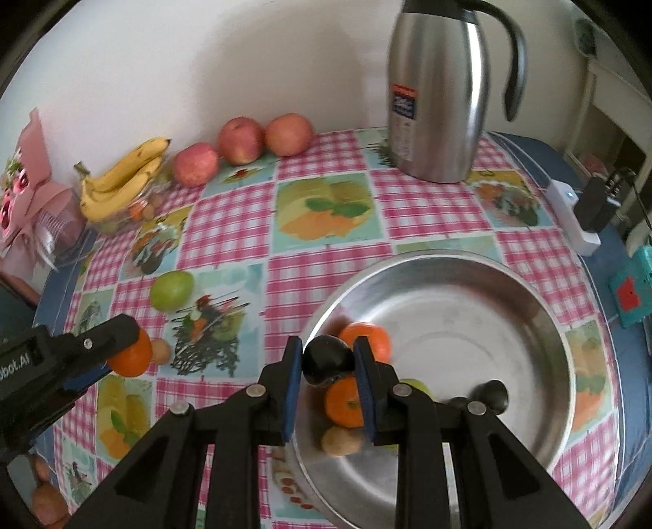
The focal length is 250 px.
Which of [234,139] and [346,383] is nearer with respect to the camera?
[346,383]

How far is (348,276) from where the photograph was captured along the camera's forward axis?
23.1 centimetres

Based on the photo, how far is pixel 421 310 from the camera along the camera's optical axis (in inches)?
7.91

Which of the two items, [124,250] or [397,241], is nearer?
[397,241]

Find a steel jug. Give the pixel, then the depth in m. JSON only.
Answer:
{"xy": [439, 93], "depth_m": 0.188}

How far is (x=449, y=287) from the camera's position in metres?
0.200

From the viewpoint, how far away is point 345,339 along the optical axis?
0.564ft

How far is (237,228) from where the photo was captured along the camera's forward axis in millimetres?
280

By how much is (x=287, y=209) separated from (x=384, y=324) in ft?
0.563

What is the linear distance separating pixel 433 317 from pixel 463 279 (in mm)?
43

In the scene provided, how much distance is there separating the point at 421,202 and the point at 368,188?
65 mm

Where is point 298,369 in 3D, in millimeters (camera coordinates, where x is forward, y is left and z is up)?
(102, 12, -38)

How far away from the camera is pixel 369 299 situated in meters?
0.197

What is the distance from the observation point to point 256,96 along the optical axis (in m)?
0.311

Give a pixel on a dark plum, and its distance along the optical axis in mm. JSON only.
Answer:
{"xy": [326, 360], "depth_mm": 116}

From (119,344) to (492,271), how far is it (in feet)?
0.892

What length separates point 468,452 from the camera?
0.173ft

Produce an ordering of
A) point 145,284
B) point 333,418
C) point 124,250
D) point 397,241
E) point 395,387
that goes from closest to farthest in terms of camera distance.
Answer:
point 395,387
point 333,418
point 397,241
point 145,284
point 124,250

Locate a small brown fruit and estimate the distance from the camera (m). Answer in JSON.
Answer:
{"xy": [339, 441], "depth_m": 0.142}

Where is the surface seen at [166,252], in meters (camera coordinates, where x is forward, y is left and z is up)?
(0.284, 0.211, 0.036)

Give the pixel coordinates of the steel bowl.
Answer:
[542,325]
